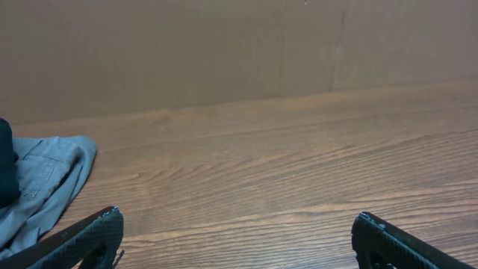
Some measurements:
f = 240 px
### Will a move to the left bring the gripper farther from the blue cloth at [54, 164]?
No.

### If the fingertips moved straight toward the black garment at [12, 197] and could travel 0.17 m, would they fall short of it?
Yes.

